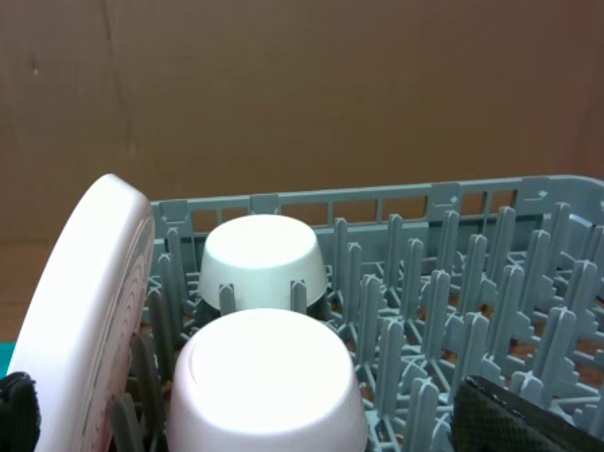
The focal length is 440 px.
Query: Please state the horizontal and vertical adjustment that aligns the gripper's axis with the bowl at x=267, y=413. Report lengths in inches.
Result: 0.4 inches to the right, 3.6 inches down
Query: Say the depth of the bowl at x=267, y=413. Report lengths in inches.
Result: 8.2 inches
